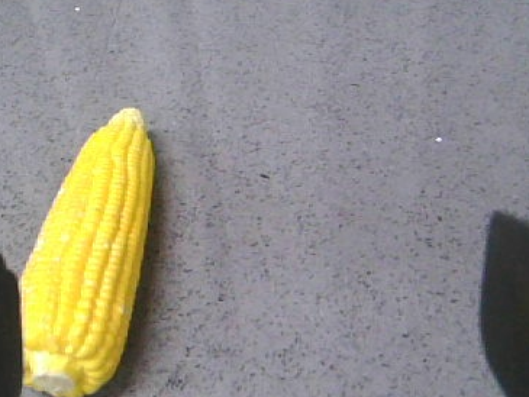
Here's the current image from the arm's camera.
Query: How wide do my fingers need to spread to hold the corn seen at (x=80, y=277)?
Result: It measures about 49 mm.
